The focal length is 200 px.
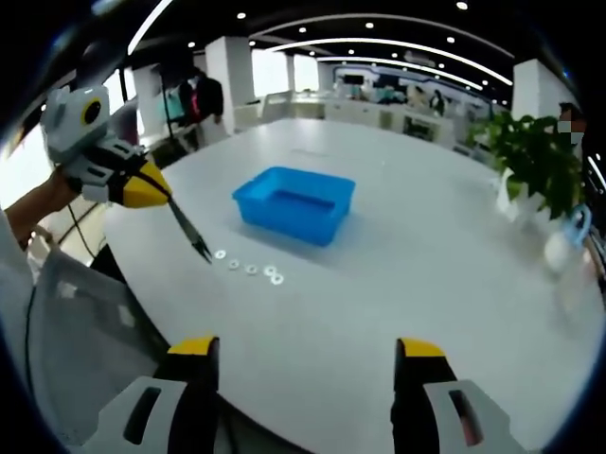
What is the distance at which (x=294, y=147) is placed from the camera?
0.62 meters

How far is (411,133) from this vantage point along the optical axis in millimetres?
3327

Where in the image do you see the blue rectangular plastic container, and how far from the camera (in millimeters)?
(284, 225), 292 millimeters

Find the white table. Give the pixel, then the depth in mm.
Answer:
(407, 274), 243 mm

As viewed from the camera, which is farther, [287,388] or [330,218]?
[330,218]

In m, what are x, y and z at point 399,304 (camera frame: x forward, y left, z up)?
(0.213, -0.112, -0.076)

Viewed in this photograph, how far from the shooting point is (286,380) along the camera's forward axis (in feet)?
0.52

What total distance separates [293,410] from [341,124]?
113.2 centimetres

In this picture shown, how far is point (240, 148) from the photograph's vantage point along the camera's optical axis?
0.66m

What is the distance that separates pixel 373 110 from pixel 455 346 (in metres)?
2.62

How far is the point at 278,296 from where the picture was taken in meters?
0.23

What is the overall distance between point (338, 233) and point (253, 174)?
293mm

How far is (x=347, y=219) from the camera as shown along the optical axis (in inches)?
12.95

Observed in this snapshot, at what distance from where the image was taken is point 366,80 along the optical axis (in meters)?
3.69

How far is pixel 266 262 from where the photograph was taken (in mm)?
268

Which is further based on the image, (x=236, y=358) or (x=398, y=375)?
(x=236, y=358)

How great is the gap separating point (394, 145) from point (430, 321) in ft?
2.31

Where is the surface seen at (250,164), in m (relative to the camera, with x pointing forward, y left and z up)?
(0.532, 0.157, 0.220)

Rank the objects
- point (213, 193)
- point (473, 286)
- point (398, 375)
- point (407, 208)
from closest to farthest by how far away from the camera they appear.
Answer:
point (398, 375), point (473, 286), point (407, 208), point (213, 193)
